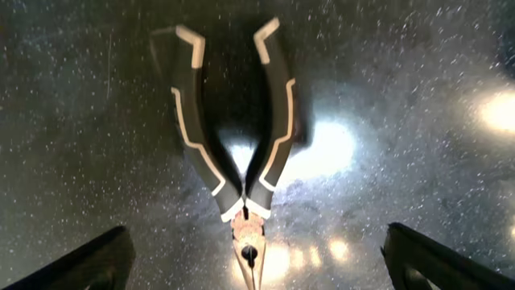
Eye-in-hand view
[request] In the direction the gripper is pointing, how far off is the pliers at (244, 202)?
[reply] Approx. 4.0cm.
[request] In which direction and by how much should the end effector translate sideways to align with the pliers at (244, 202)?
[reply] Estimate: 0.7cm left.
